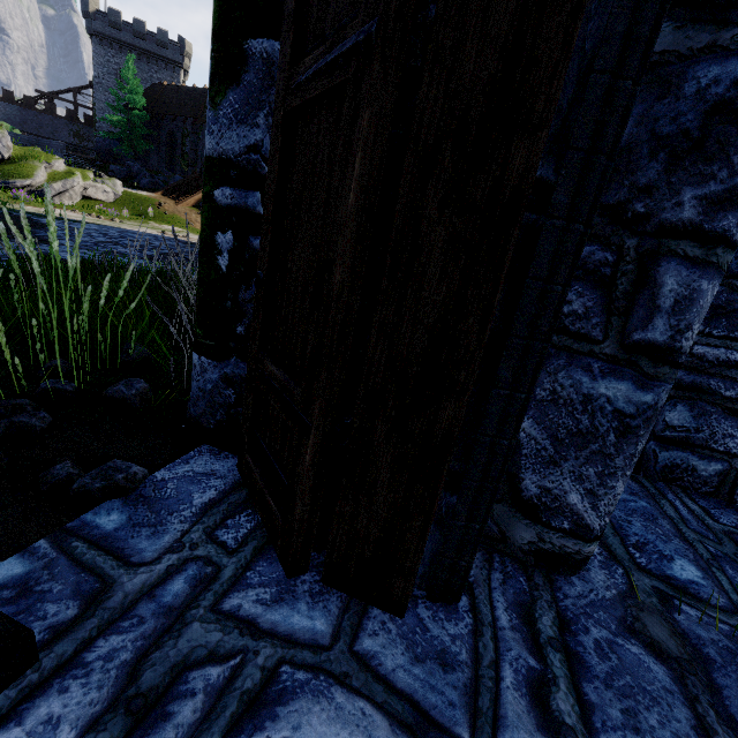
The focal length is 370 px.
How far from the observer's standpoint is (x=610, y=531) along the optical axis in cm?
227

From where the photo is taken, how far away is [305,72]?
1307 mm

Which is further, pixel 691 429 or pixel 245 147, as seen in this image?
pixel 691 429

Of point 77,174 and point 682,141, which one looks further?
point 77,174

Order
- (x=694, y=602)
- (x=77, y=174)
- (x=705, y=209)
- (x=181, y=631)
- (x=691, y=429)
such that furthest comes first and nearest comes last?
1. (x=77, y=174)
2. (x=691, y=429)
3. (x=694, y=602)
4. (x=705, y=209)
5. (x=181, y=631)

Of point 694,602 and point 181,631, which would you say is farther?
point 694,602

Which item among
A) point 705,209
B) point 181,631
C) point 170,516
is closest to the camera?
point 181,631

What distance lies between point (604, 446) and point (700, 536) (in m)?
1.56

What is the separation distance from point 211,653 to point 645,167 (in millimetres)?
2260

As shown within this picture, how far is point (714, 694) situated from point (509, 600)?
2.48ft

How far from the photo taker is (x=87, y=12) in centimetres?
4375

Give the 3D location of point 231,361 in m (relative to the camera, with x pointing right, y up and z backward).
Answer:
(-0.79, 0.04, -2.10)

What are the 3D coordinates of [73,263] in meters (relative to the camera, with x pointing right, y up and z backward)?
(-2.21, 0.79, -2.76)

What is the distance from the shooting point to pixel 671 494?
9.50ft

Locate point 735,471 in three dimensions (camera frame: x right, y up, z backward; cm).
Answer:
(287, -80, -289)

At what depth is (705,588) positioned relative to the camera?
1.94 metres

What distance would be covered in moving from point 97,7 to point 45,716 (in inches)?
2740

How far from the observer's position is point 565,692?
1294 millimetres

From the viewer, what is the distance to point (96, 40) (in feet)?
149

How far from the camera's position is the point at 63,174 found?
67.9 ft

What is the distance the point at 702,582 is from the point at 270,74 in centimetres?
336

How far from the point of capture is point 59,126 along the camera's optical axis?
4778 centimetres

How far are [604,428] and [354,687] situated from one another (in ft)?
4.52
